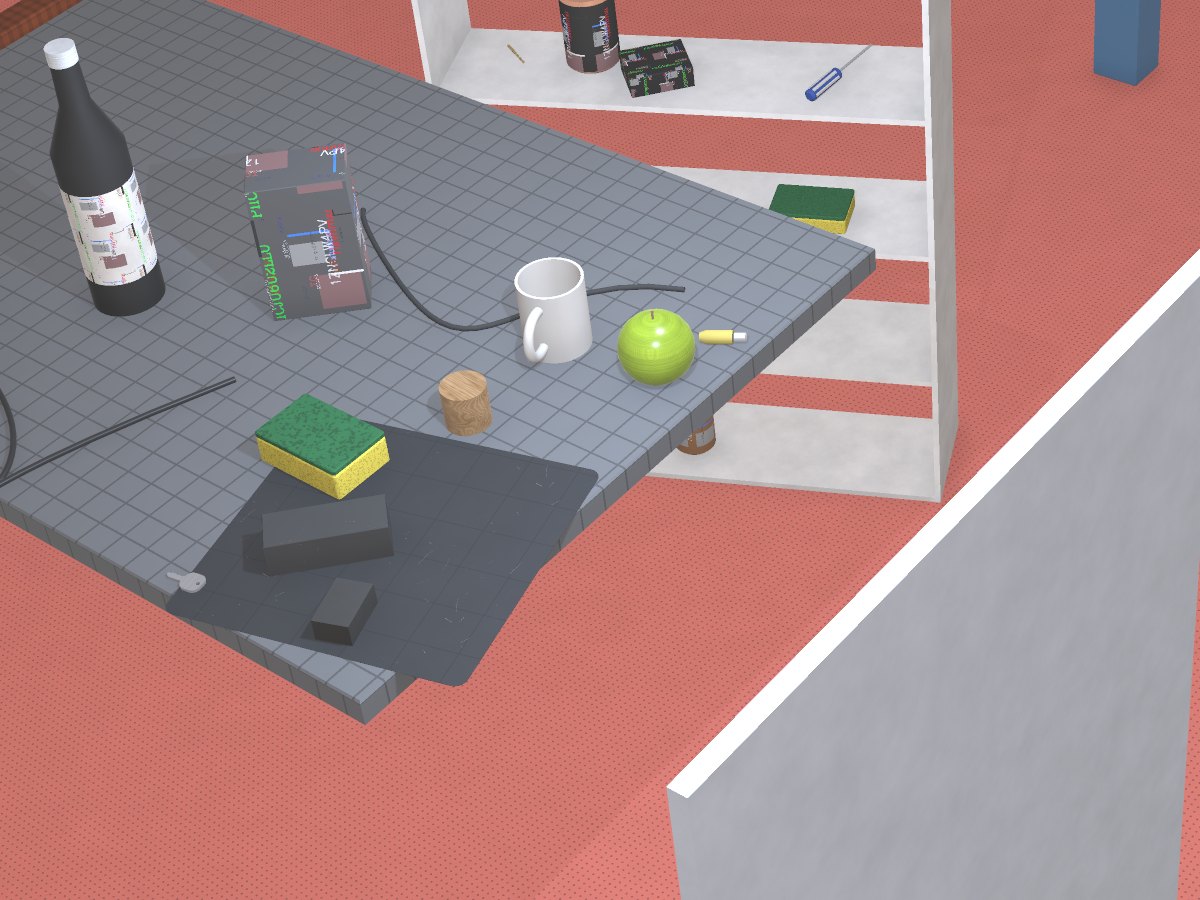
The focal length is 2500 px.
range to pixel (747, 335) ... 8.0 ft
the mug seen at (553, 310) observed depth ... 7.9 ft
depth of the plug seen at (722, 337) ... 8.0 ft
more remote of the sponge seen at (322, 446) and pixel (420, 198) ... Pixel (420, 198)
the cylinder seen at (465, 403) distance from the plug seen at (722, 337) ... 0.9 ft
